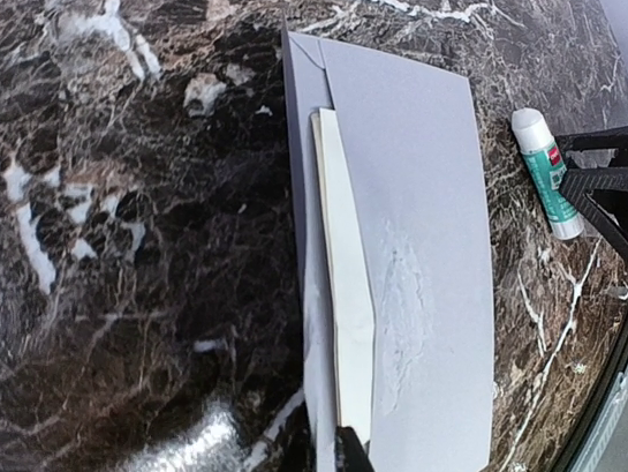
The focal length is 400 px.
Q1. Is the spot at [9, 285] more than 60 mm from where the picture was taken? Write 1 for yes and 0 for no.
A1. 1

Q2. the spot at [444, 339] or the spot at [507, 313] nearer to camera
A2. Going with the spot at [444, 339].

Q3. From the camera's point of view, is the spot at [207, 314] more than 60 mm away? Write 1 for yes and 0 for no.
A3. 1

